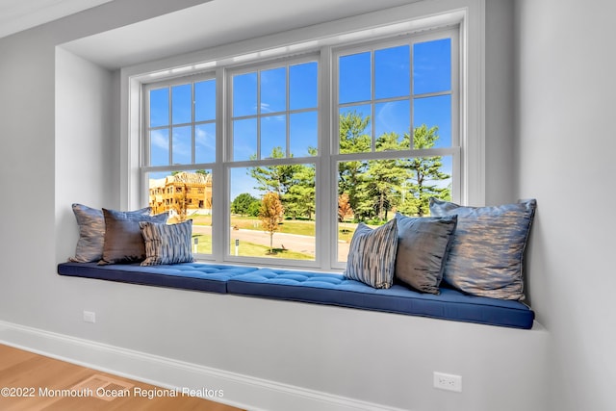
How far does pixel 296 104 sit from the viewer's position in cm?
240

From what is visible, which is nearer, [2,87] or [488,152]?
[488,152]

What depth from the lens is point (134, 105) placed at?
288cm

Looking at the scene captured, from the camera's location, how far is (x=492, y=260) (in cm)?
150

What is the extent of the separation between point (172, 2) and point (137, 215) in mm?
1631

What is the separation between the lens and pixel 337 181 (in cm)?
225

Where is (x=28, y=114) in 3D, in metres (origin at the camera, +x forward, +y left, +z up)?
(2.61, 2.41, 0.79)

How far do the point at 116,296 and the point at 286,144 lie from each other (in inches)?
66.5

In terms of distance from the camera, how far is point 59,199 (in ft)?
8.23

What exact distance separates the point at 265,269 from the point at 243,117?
4.18 feet

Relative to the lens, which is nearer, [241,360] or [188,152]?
[241,360]

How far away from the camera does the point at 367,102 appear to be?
2.19m

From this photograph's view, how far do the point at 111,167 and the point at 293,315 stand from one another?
238cm

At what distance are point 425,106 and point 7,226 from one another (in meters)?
3.68

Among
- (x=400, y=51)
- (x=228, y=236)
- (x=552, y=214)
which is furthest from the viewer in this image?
(x=228, y=236)

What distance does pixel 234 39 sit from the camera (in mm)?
2416

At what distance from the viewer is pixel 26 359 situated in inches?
90.9

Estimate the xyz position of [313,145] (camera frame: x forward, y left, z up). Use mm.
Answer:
(2328, -41, 460)

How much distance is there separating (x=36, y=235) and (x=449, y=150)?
335 cm

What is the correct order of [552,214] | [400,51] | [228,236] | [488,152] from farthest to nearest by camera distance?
[228,236]
[400,51]
[488,152]
[552,214]

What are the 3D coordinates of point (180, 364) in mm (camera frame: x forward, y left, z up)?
(1973, 832, -1036)

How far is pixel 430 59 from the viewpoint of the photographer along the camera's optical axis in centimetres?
206

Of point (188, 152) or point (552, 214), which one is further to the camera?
point (188, 152)
